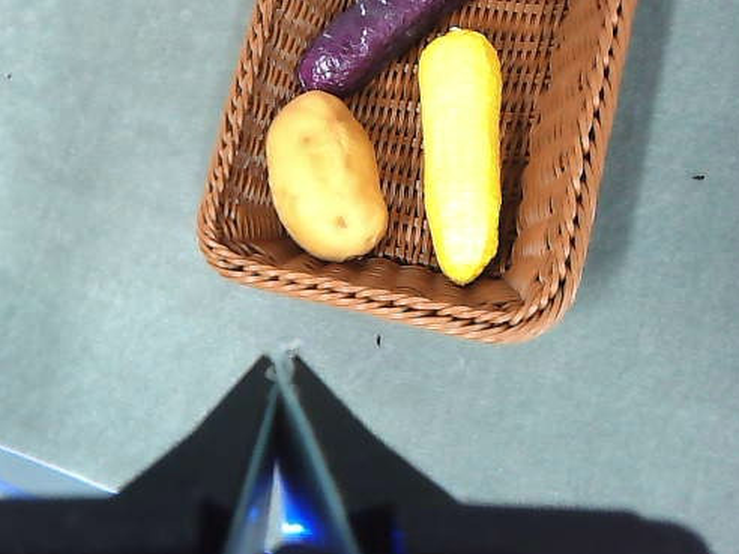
* **the yellow corn cob real-world length:** 5.1 inches
* **the orange-brown potato length estimate:** 3.5 inches
* **the yellow corn cob width, estimated:** 1.5 inches
* **farther from lens, the grey table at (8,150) or the brown woven basket:** The grey table
